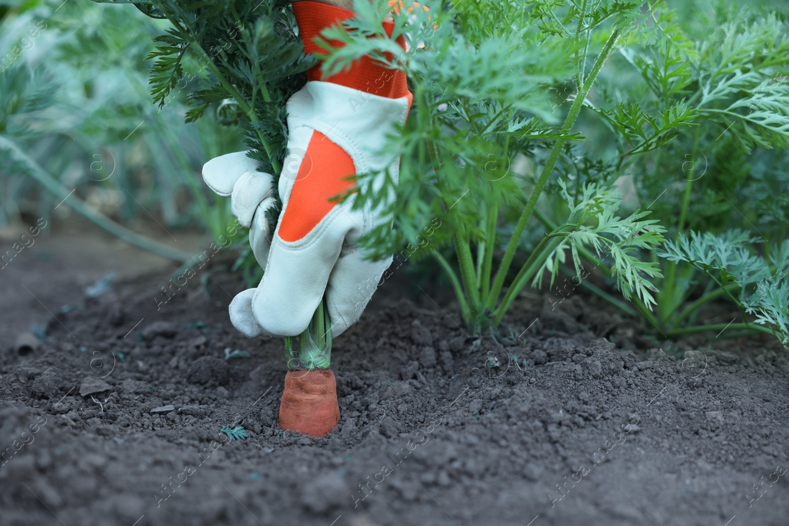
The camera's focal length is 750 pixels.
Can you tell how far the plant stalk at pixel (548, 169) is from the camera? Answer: 18.7 inches.
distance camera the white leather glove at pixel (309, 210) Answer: 15.8 inches.
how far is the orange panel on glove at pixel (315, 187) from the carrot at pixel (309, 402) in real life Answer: 5.0 inches.
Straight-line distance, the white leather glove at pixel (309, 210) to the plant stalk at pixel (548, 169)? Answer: 6.4 inches.
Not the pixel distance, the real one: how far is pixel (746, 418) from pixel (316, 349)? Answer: 10.1 inches.
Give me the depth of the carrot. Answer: 17.3 inches.
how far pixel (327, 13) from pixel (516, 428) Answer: 9.7 inches.
